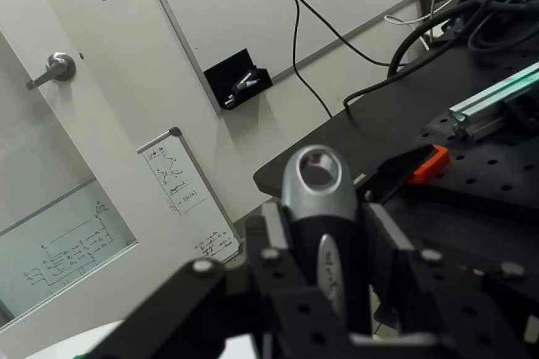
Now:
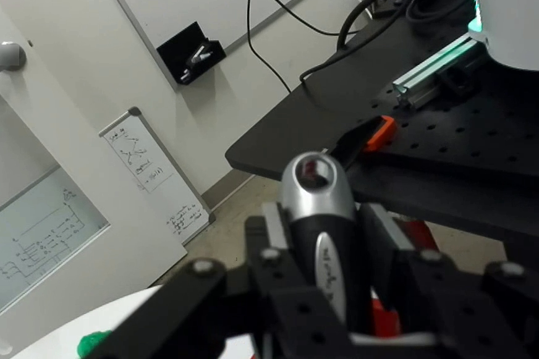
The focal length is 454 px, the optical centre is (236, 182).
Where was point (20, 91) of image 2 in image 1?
[66, 101]
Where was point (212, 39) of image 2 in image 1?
[260, 67]
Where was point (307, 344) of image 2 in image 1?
on the gripper
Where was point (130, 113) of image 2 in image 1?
[170, 133]
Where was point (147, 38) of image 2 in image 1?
[195, 60]
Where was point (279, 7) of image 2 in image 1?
[336, 38]
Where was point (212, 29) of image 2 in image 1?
[260, 58]
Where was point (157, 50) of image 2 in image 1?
[204, 73]
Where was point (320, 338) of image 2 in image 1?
on the gripper
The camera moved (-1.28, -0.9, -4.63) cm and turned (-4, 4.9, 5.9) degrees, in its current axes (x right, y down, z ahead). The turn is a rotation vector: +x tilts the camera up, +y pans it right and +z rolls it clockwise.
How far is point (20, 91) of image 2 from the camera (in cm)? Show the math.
Same point in image 1: (66, 101)
Lens distortion: small
Corrected for the turn = (66, 101) rotated by (4, -4.9, -5.9) degrees = (8, 85)
Shift in x = 8 - 20 = -12 px
Pixels from centre = 8 - 236 = -228 px
Depth = (focal length * move right - pixels from centre * move ahead) / shift = (454 * (-1.28) - (-228) * (-4.63)) / (-12) = (-581.12 - 1055.64) / (-12) = -1636.76 / (-12) = 136.4 cm
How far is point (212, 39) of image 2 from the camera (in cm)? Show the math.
Same point in image 1: (260, 67)
Lens distortion: small
Corrected for the turn = (260, 67) rotated by (4, -4.9, -5.9) degrees = (207, 33)
Shift in y = 33 - 39 = -6 px, too small to triangulate
Depth ~ 172.2 cm
